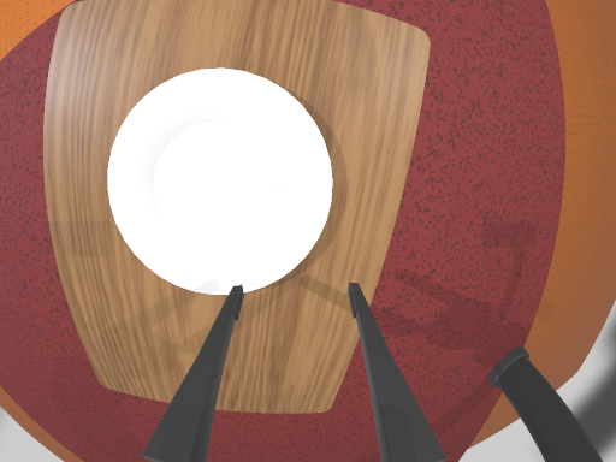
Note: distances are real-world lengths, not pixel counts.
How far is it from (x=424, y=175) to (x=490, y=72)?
0.129 meters

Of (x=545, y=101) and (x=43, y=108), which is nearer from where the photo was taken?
(x=43, y=108)

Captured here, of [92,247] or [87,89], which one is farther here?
[92,247]

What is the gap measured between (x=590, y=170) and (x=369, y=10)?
226.0 centimetres

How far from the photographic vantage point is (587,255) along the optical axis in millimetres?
1517

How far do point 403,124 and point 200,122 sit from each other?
15.6 cm

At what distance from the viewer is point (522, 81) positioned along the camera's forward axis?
19.5cm

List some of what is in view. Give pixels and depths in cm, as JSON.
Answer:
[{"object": "plate", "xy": [219, 181], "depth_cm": 19.5}]

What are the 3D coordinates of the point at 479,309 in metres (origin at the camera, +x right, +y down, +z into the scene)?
(0.221, 0.102, 0.296)

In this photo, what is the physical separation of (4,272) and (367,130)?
0.448 metres

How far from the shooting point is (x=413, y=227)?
23.7cm

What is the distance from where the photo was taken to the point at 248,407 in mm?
303

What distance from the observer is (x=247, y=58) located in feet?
0.550

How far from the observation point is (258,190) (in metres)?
0.201

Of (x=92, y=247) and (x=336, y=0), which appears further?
(x=92, y=247)

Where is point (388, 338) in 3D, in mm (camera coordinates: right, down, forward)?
(90, 122, 285)

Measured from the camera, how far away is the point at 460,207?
0.776ft

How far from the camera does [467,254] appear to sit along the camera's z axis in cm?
25.9
